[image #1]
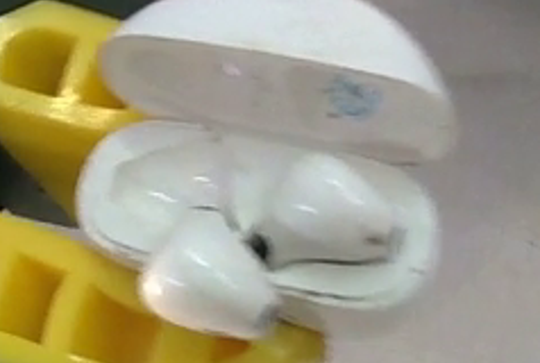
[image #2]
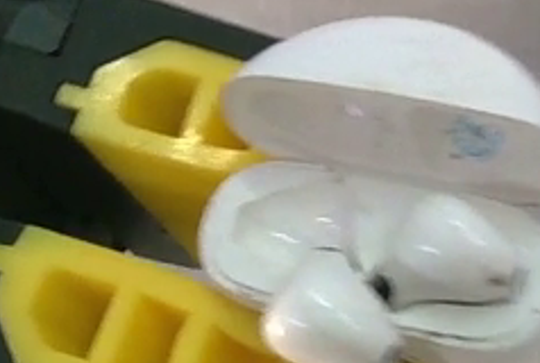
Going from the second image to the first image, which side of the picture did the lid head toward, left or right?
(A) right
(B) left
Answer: B
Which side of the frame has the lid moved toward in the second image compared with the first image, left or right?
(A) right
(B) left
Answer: A
